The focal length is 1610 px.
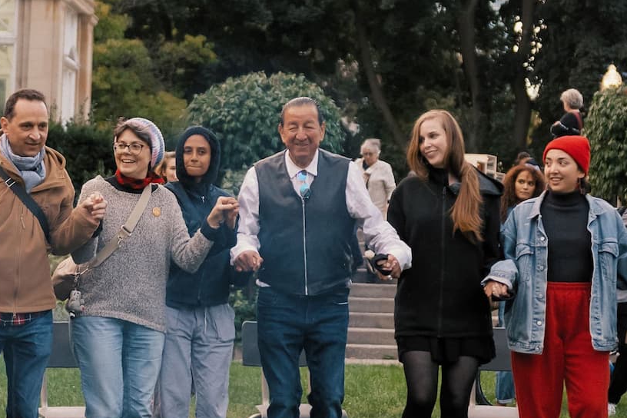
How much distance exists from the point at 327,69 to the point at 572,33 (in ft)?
27.2

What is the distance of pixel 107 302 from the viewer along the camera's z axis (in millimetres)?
8821

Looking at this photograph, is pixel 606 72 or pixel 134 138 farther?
pixel 606 72

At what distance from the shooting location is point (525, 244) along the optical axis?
9231 mm

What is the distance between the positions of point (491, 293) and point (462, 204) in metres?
0.55

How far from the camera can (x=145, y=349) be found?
891cm

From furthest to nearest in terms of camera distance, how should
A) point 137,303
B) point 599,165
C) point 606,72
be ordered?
1. point 606,72
2. point 599,165
3. point 137,303

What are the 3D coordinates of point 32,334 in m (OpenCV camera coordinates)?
(-1.49, 0.67, 8.54)

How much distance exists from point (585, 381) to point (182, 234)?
7.93 feet

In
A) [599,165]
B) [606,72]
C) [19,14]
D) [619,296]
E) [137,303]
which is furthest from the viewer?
[606,72]

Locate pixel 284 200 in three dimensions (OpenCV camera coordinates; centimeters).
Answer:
(-16, -5, 891)

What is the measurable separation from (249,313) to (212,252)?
10385mm

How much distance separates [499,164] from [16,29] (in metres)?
15.6

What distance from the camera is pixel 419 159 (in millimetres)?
9279

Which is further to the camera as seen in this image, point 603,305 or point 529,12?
point 529,12

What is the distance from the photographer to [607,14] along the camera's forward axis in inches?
1624

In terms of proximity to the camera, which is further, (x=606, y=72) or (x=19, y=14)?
(x=606, y=72)

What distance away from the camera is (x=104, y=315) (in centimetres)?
882

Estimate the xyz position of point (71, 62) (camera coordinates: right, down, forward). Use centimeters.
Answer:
(-564, -342, 3734)

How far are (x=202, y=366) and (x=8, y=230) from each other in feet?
4.84

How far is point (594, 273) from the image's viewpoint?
9.19 meters

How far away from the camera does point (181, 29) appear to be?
4567cm

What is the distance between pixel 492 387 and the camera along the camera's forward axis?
542 inches
